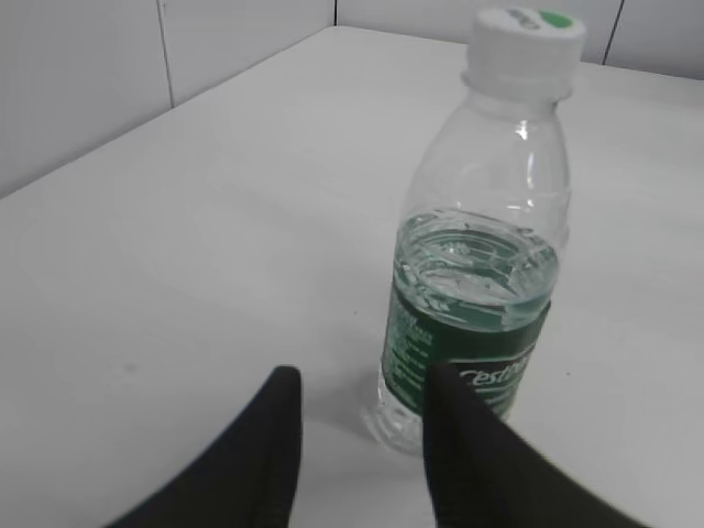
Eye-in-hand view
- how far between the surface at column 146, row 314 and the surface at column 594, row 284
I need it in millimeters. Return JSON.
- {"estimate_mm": 253}
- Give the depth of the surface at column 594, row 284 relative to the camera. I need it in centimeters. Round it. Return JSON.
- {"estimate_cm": 32}
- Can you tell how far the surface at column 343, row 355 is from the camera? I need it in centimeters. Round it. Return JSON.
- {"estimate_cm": 26}
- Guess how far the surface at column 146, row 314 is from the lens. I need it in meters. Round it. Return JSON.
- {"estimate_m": 0.27}
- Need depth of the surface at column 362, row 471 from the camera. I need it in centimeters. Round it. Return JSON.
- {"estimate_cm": 21}
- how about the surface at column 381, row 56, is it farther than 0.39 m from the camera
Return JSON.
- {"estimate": true}
